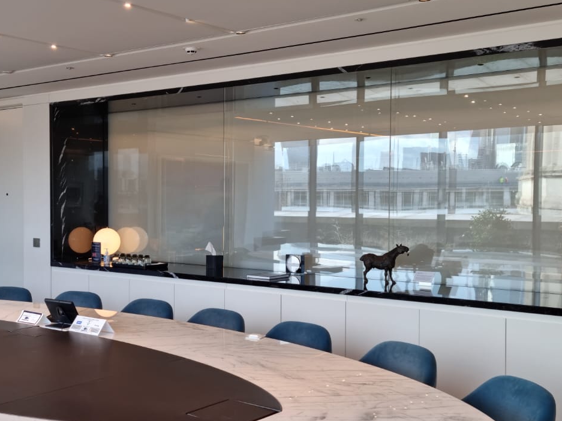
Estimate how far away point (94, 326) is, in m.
4.240
